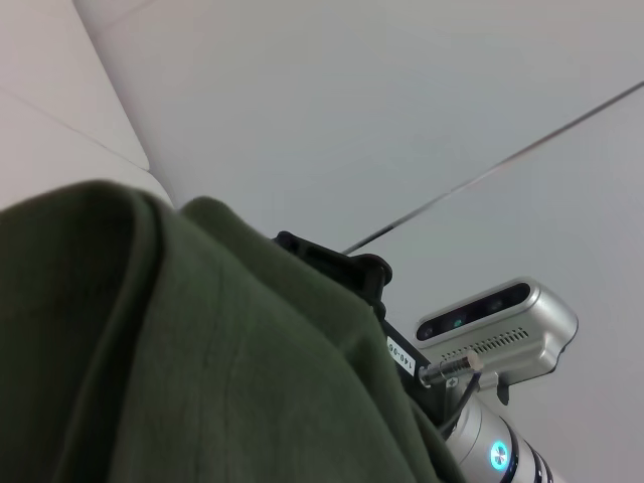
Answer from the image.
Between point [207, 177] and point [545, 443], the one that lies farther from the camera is point [207, 177].
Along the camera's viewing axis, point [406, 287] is 58.7 centimeters out.
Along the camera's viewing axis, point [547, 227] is 56.5 centimeters out.
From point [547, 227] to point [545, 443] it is 19.2 centimeters.
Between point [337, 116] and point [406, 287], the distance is 18.6 centimeters.
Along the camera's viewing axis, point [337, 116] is 62.0 centimeters out.
